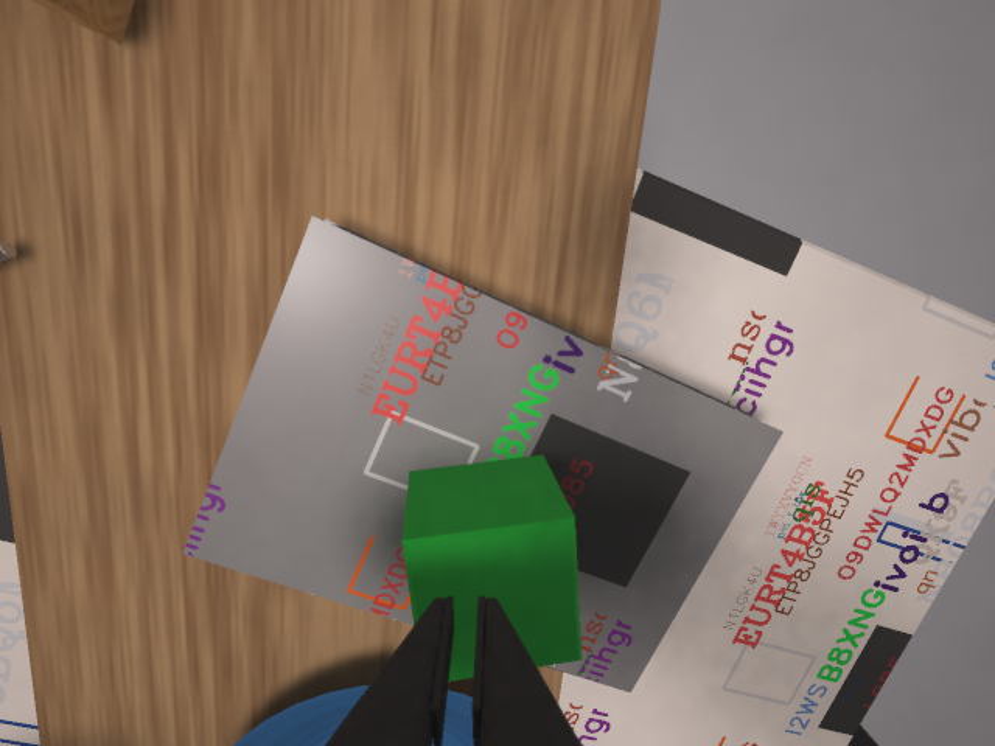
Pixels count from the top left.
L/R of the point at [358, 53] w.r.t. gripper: Left.
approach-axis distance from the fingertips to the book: 0.06 meters.
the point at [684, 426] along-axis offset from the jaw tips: 0.07 meters.
